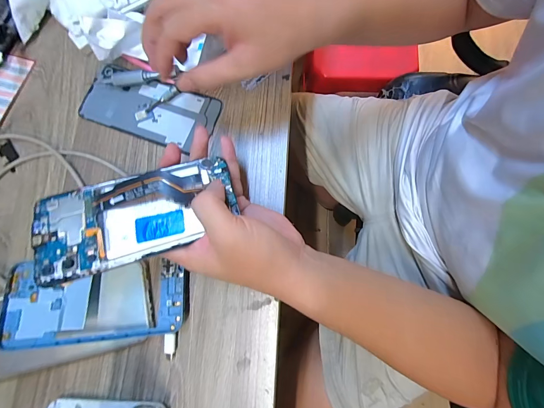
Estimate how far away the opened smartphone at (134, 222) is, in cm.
24.1
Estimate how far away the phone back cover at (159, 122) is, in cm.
33.7
